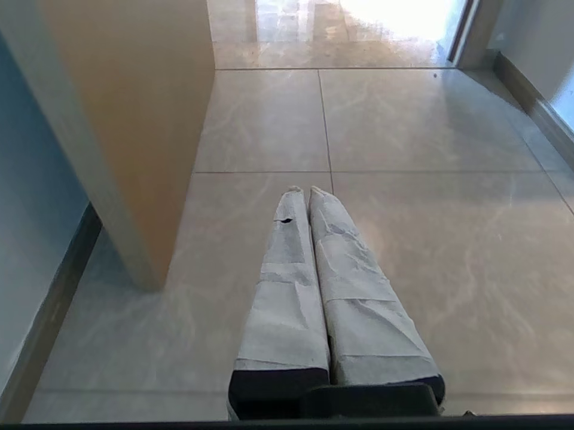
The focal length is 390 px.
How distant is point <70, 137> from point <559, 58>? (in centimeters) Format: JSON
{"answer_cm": 136.2}
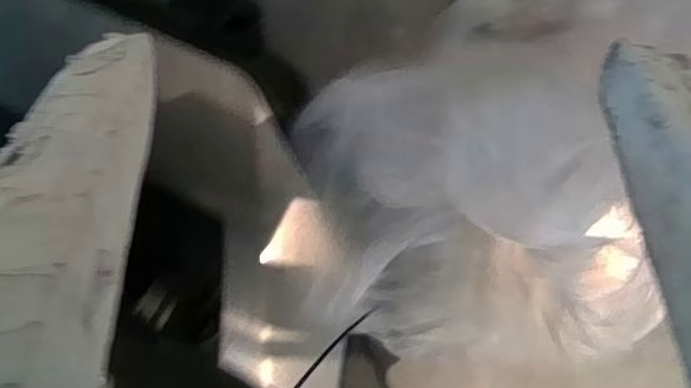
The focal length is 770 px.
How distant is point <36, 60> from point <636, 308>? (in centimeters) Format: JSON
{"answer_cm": 52.8}
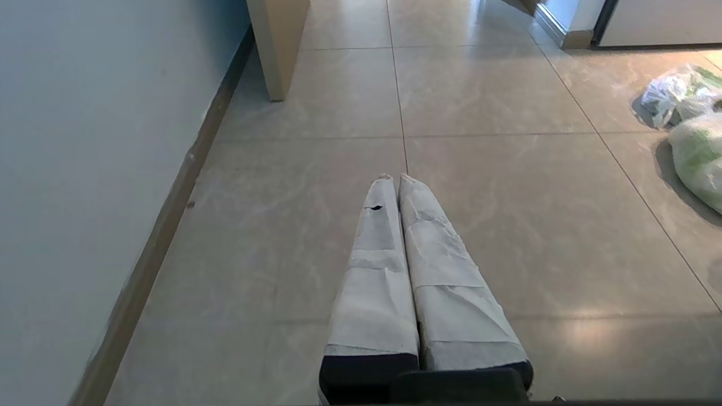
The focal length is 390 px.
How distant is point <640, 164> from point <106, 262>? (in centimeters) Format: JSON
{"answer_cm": 135.3}
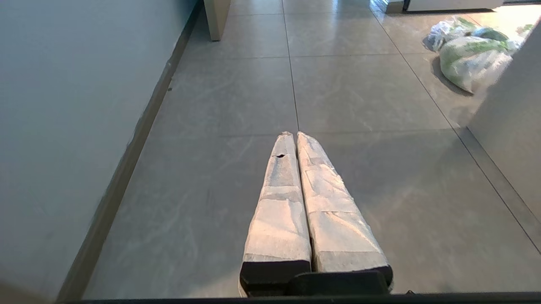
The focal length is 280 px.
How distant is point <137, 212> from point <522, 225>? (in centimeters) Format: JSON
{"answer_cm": 114.6}
